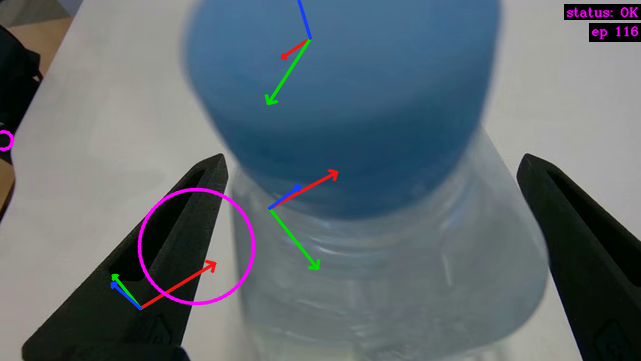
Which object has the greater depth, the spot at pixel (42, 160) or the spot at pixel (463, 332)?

The spot at pixel (42, 160)

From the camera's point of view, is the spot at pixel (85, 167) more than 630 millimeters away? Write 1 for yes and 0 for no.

0

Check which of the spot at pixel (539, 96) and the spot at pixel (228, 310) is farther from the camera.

The spot at pixel (539, 96)

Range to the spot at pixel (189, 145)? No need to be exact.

Approximately 271 millimeters

